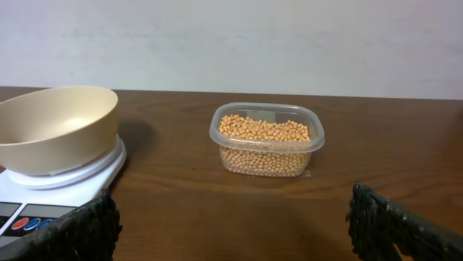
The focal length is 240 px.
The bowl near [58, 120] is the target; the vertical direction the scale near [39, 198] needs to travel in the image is up.
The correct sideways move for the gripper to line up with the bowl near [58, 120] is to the left.
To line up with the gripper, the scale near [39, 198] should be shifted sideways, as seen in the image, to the right.
